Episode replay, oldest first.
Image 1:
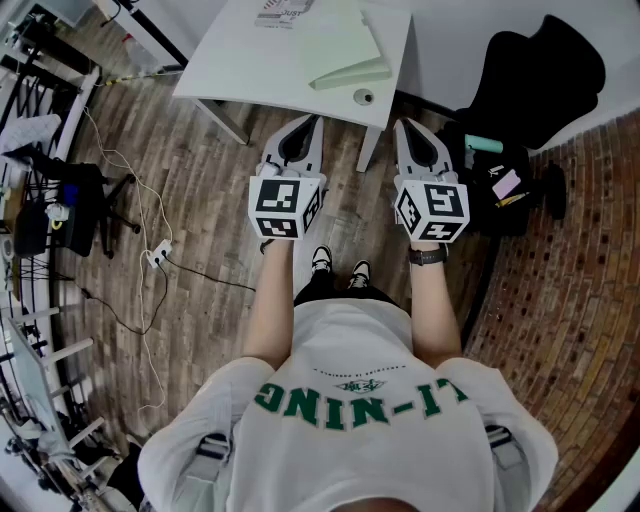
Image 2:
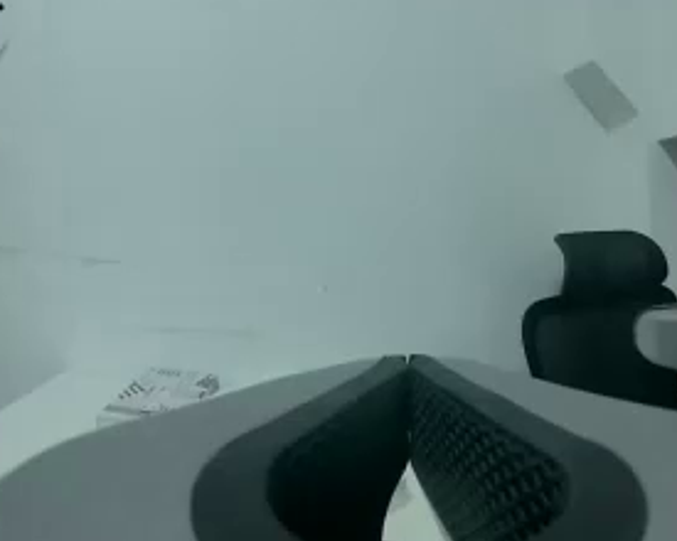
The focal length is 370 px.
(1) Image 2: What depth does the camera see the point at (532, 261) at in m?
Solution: around 0.967 meters
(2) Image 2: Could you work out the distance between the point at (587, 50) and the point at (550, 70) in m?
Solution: around 0.137 meters
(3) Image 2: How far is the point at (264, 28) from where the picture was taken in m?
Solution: around 0.843 meters
